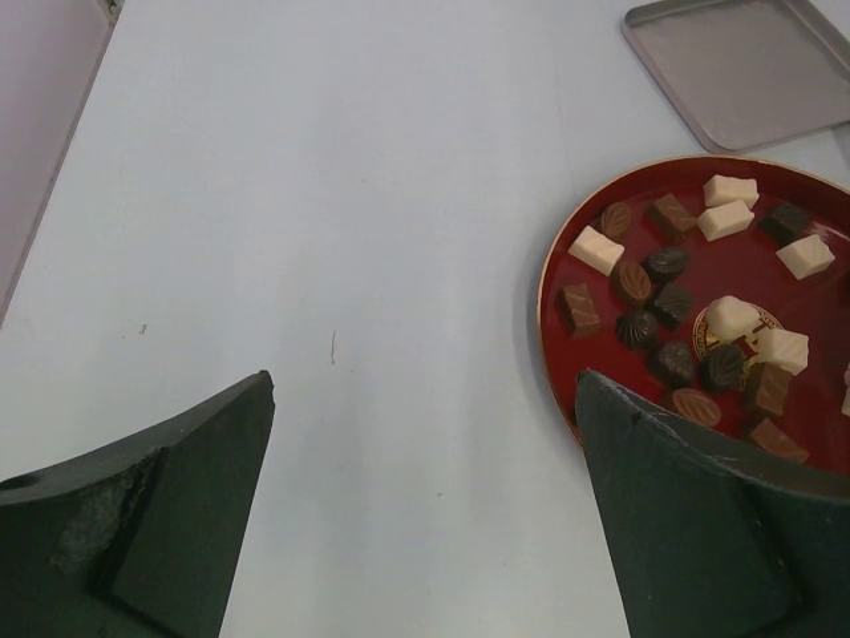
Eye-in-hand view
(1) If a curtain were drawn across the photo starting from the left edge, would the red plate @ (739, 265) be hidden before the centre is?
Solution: no
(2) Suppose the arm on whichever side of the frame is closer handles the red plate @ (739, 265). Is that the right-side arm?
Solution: yes
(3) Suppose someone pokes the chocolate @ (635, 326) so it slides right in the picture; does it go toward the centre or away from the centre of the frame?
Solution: away from the centre
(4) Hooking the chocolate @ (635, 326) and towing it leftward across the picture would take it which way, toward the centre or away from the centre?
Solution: toward the centre
